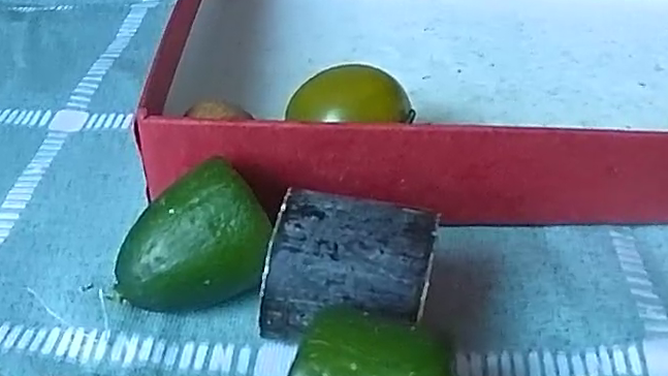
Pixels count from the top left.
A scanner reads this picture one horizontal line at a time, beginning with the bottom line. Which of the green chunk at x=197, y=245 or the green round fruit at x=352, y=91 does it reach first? the green chunk
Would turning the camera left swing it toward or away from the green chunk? toward
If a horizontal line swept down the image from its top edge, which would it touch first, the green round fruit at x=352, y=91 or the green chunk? the green round fruit
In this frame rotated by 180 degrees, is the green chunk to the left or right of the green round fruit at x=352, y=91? right
